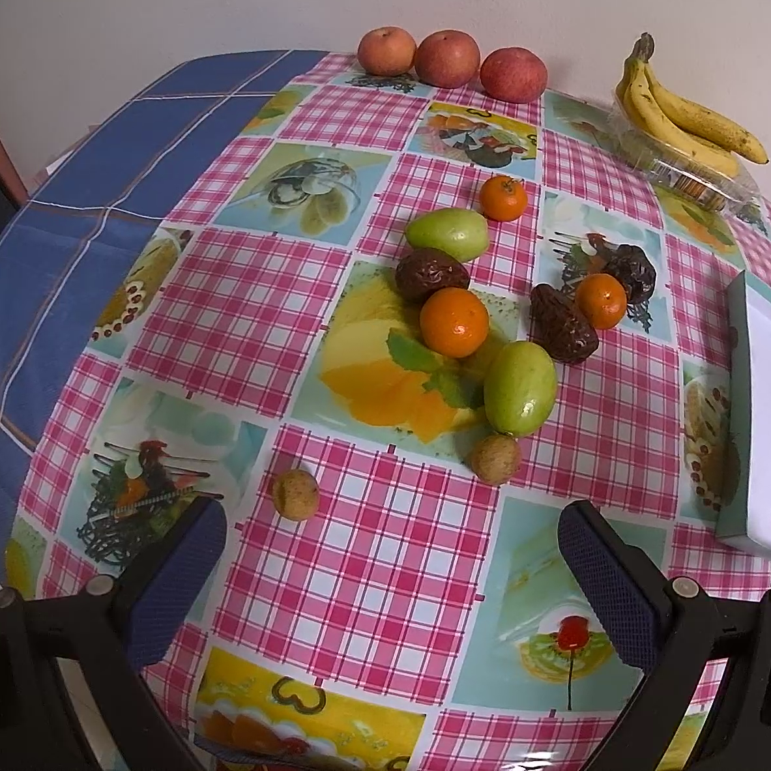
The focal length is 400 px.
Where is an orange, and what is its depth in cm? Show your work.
Pixel: (455, 322)
Edges: (454, 287), (454, 358)
Size in the image = 358 - 287 = 71 px
Actual size ~ 3.8 cm
Depth = focal length * actual size / size in the image = 400 * 3.8 / 71 = 21.4 cm
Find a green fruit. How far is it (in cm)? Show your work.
Pixel: (521, 375)
Edges: (520, 341), (520, 436)
Size in the image = 436 - 341 = 95 px
Actual size ~ 4.8 cm
Depth = focal length * actual size / size in the image = 400 * 4.8 / 95 = 20.2 cm
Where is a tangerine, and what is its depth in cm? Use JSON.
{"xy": [503, 195], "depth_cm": 25.3}
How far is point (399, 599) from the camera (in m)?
0.174
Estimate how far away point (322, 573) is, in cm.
17.9
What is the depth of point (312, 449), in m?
0.206
